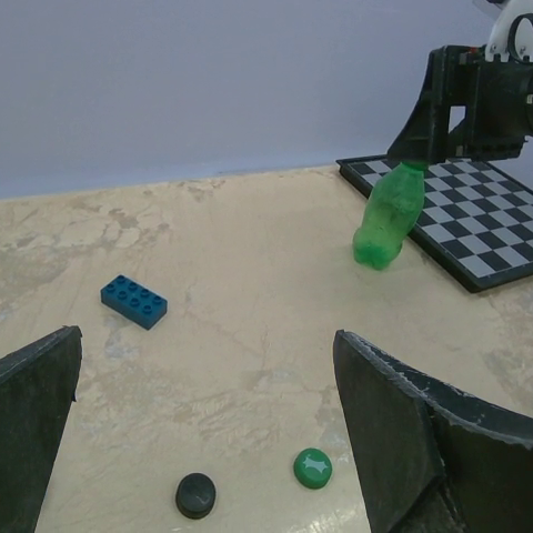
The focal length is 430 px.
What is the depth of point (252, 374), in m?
0.418
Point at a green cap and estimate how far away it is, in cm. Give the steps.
Pixel: (313, 465)
Edge pixels: (293, 468), (331, 468)
Apparent size = 331 - 293 = 38 px
Physical size ≈ 3.1 cm
Depth = focal length × physical size / apparent size = 430 × 3.1 / 38 = 35.1 cm
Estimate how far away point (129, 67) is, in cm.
55.3
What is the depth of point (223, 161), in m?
0.705
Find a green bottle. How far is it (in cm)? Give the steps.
Pixel: (394, 205)
Edge pixels: (368, 203), (414, 222)
Apparent size = √((414 - 368)² + (222 - 203)²) = 50 px
Physical size ≈ 5.7 cm
Depth = focal length × physical size / apparent size = 430 × 5.7 / 50 = 49.0 cm
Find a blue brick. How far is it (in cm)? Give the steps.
Pixel: (132, 300)
Edge pixels: (105, 285), (161, 317)
Apparent size = √((161 - 105)² + (317 - 285)²) = 64 px
Physical size ≈ 6.8 cm
Depth = focal length × physical size / apparent size = 430 × 6.8 / 64 = 45.7 cm
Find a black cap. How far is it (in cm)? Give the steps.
Pixel: (197, 489)
Edge pixels: (176, 496), (214, 496)
Apparent size = 214 - 176 = 38 px
Physical size ≈ 2.9 cm
Depth = focal length × physical size / apparent size = 430 × 2.9 / 38 = 32.8 cm
